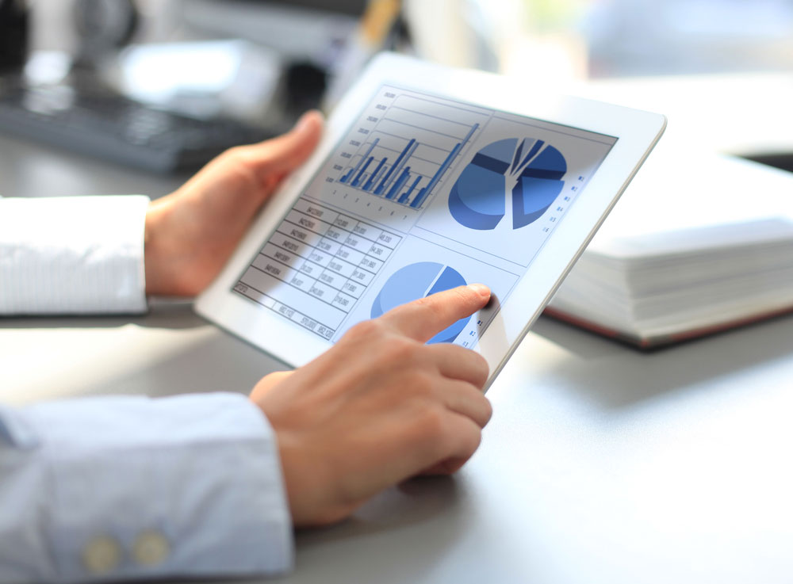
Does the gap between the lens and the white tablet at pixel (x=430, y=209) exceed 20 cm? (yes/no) yes
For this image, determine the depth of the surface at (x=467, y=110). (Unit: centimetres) 61.7
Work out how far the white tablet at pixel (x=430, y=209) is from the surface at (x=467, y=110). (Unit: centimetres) 6.3
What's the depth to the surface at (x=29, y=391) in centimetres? 56.0
